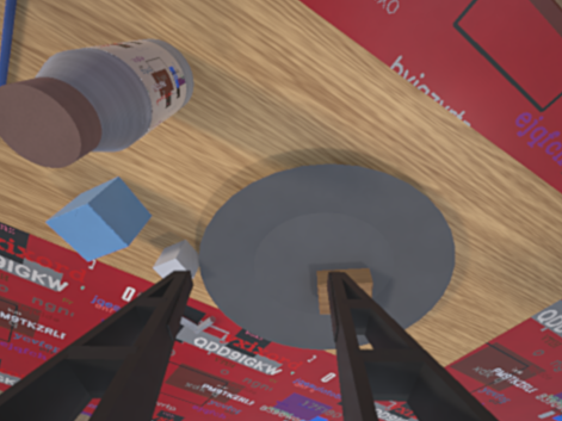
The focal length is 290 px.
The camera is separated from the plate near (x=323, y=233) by 24.9 cm.
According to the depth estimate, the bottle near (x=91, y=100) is 11.4 cm from the camera.
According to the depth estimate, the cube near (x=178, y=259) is 25.0 cm from the camera.
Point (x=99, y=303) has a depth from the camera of 32.8 cm.
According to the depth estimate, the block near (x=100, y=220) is 21.0 cm from the camera.
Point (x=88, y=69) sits 11.7 cm from the camera.
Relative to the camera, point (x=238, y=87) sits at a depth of 19.3 cm.
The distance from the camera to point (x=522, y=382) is 36.3 cm.
